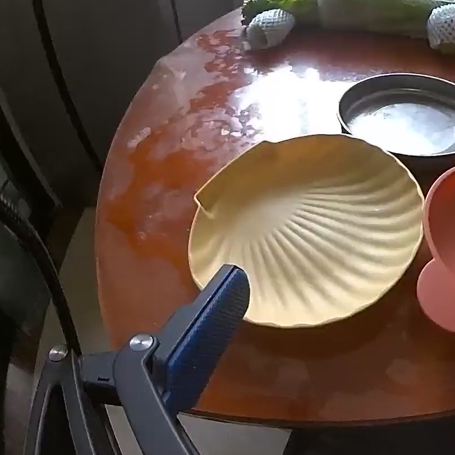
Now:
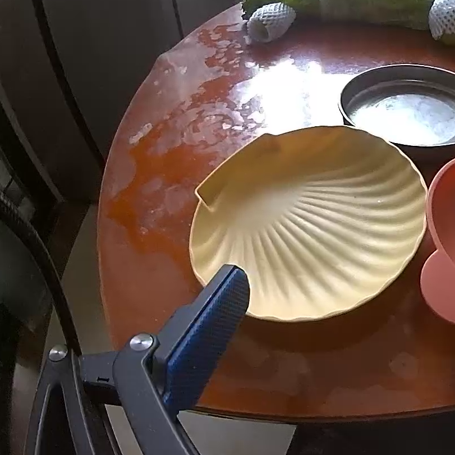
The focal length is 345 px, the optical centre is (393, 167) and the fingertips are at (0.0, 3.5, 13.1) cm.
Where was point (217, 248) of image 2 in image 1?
[215, 255]
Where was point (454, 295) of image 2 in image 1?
[450, 303]
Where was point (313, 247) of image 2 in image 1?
[311, 254]
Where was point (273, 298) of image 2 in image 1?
[271, 305]
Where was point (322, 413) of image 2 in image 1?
[322, 417]
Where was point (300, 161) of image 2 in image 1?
[298, 169]
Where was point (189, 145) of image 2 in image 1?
[188, 150]
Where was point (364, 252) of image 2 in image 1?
[361, 260]
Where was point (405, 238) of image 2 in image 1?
[402, 246]
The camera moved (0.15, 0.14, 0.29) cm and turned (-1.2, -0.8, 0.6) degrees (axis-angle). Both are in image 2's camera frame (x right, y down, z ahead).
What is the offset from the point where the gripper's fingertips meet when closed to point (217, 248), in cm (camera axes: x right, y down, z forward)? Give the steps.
Same point in image 1: (215, 255)
Lens distortion: too large to triangulate
Depth ≈ 18.5 cm
Right of the camera ≈ -10.7 cm
Down from the camera ≈ 4.9 cm
Offset = (right, down, depth) - fingertips = (-10.7, 4.9, 18.5) - (0.0, 3.5, 13.1) = (-10.7, 1.4, 5.4) cm
Between the fingers? no
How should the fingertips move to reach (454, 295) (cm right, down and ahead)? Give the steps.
Same point in image 1: (450, 303)
Lens distortion: too large to triangulate
Depth ≈ 15.8 cm
Right of the camera ≈ 2.9 cm
Down from the camera ≈ 6.2 cm
Offset = (right, down, depth) - fingertips = (2.9, 6.2, 15.8) - (0.0, 3.5, 13.1) = (2.9, 2.7, 2.7) cm
Between the fingers? no
